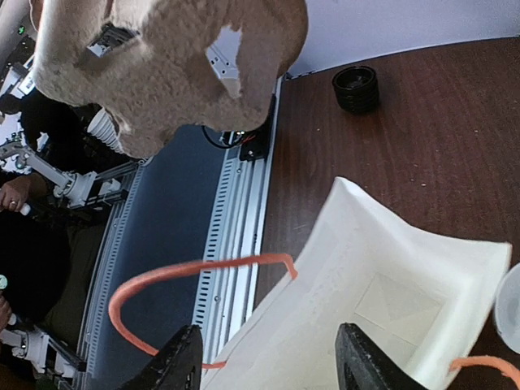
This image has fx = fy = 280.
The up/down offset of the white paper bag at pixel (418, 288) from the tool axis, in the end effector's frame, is 16.6 centimetres down.
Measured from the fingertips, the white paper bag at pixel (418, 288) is 32.6 centimetres away.
